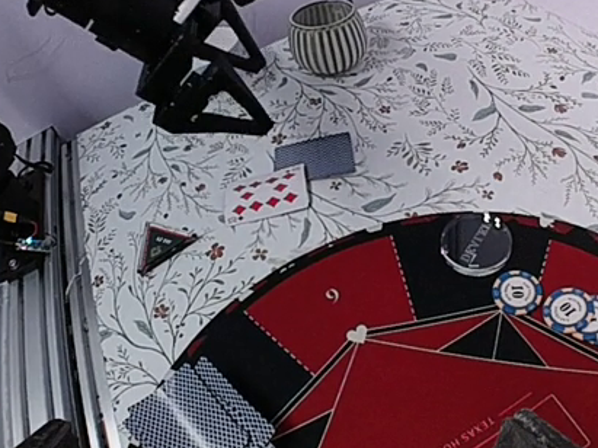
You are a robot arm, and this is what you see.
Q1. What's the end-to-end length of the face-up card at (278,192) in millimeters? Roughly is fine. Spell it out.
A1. Eighty-four millimetres.

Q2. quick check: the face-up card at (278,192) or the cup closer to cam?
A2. The face-up card.

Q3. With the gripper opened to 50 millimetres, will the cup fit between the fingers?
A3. Nope.

